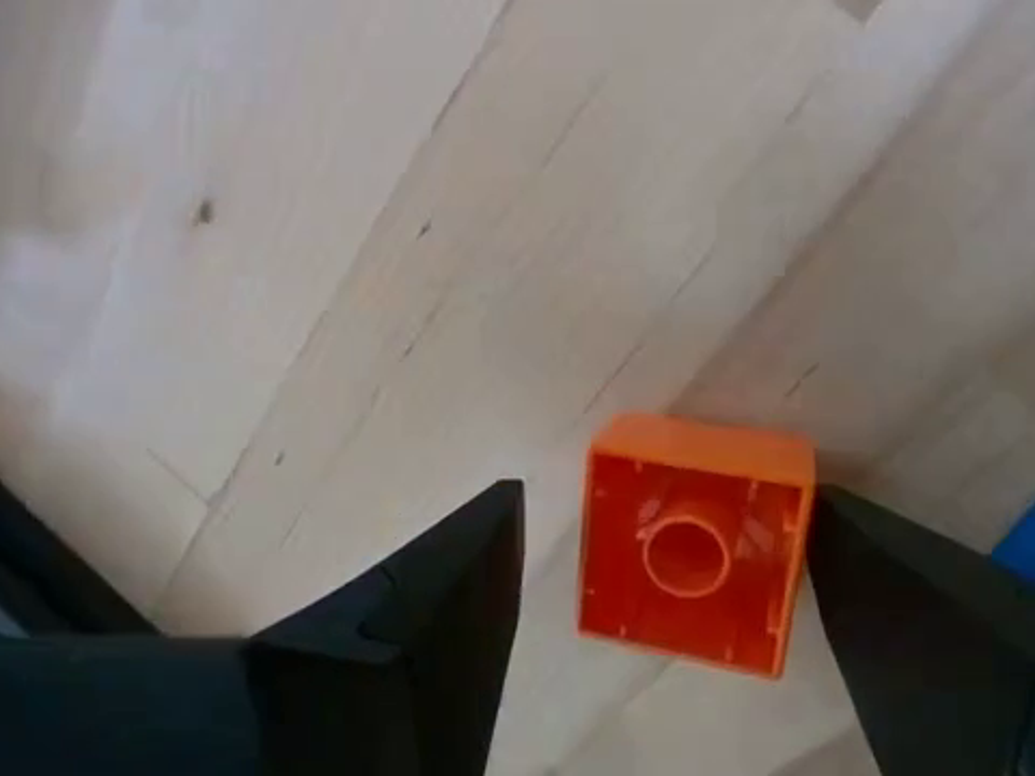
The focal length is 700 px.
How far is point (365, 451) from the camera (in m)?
0.141
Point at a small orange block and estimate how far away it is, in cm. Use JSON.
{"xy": [691, 542], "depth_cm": 10.7}
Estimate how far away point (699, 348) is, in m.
0.116
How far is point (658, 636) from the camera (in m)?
0.109
